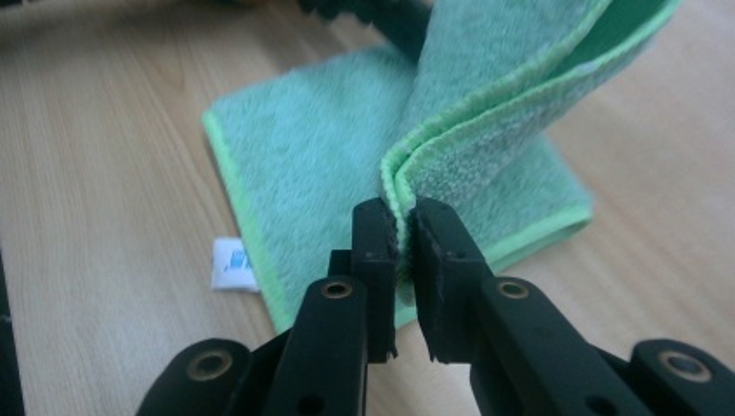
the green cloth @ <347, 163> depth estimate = 17 cm.
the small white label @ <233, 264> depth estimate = 15 cm.
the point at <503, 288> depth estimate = 7 cm.
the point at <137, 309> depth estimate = 15 cm.
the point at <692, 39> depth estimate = 20 cm.
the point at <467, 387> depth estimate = 13 cm.
